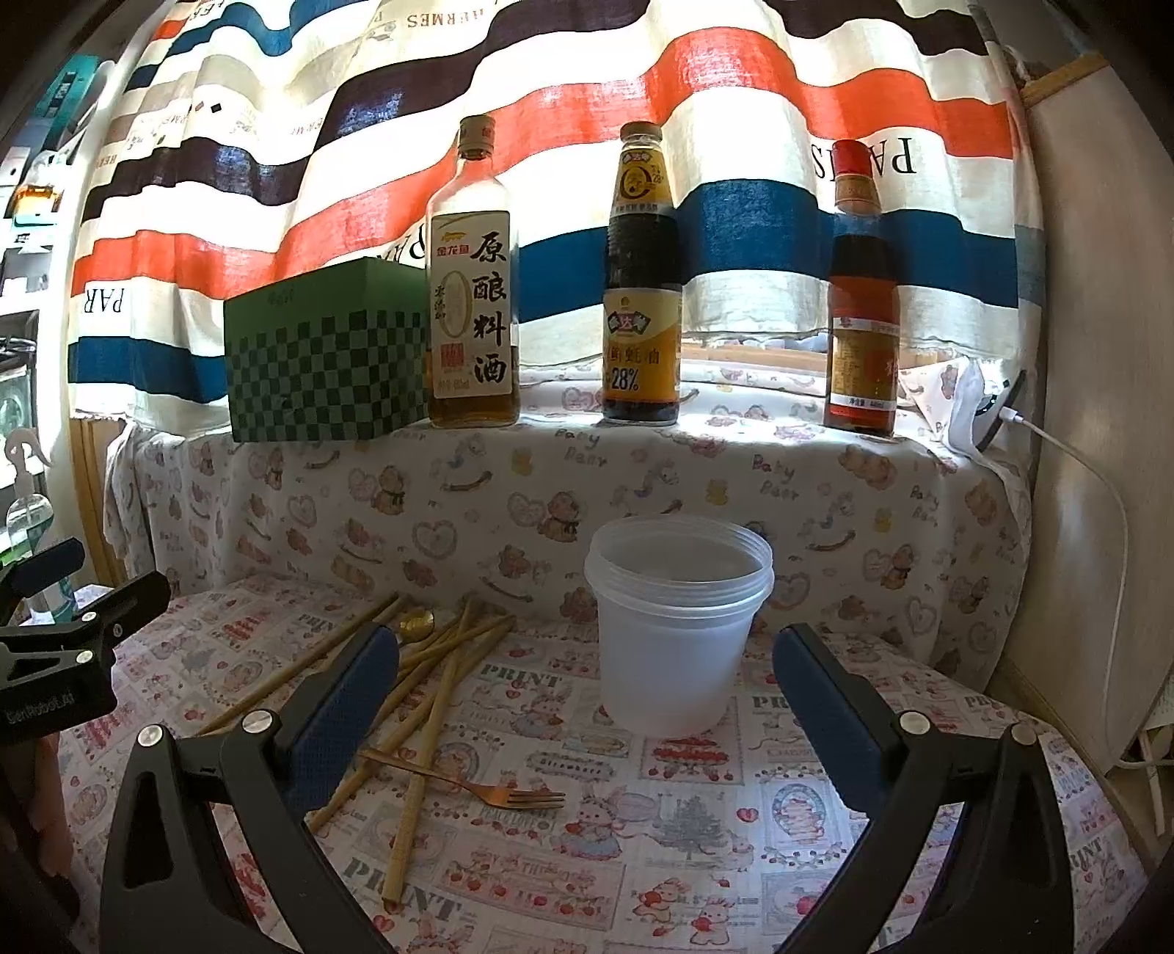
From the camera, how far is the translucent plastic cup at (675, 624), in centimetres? Along the camera's viewing axis, the translucent plastic cup at (675, 624) is 19.0 cm out.
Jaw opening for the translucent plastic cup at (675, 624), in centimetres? Measured across, the translucent plastic cup at (675, 624) comes to 7.6 cm.
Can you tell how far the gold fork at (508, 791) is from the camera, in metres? Seen from the camera, the gold fork at (508, 791) lies at a depth of 0.181 m.
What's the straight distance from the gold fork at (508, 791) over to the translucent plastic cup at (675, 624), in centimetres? Between the gold fork at (508, 791) and the translucent plastic cup at (675, 624), the distance is 11.5 cm.
